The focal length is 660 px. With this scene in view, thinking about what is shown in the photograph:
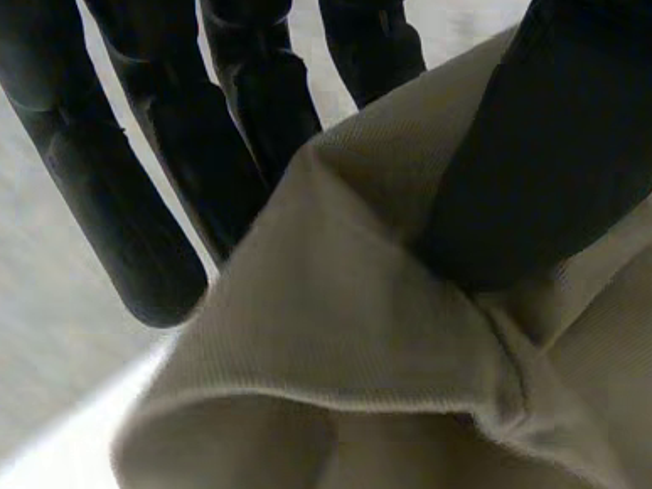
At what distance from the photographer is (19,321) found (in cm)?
60.9

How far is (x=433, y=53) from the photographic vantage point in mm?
697

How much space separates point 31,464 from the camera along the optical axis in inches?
23.34

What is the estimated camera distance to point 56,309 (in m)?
0.618

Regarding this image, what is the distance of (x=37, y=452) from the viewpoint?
0.606 m

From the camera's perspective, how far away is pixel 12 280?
0.602 m

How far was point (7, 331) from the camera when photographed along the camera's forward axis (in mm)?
607

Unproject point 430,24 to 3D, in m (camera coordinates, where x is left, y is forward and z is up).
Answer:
(-0.106, 0.691, 0.221)

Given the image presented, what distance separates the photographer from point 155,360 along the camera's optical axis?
63.6cm

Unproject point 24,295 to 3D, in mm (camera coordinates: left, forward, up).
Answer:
(276, 608, -48)

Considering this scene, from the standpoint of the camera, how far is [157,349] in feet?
2.129
